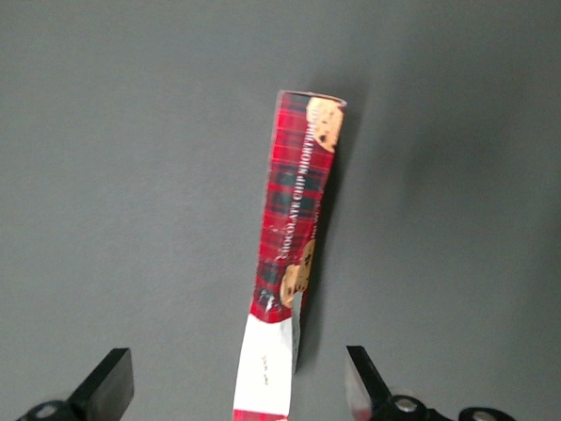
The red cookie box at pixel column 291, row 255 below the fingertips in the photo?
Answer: no
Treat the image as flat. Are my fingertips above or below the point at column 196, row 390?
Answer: above
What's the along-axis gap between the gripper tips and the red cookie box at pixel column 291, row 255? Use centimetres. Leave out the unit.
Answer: 7.0
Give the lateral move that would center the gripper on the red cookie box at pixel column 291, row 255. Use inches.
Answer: right: 1.2
